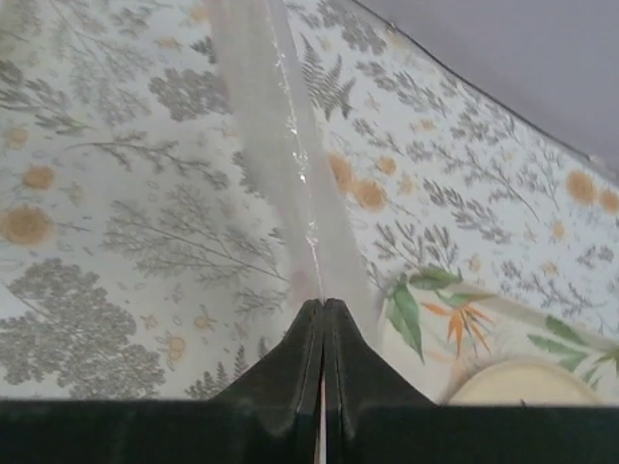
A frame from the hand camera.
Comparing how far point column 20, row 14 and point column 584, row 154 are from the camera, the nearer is point column 20, row 14.
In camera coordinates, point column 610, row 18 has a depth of 457 mm.
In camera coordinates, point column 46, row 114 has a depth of 423 mm.
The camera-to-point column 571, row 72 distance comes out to 522 mm.
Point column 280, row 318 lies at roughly 425 mm from the camera.
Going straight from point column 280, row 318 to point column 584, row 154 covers 421 mm.
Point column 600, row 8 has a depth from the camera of 455 mm.
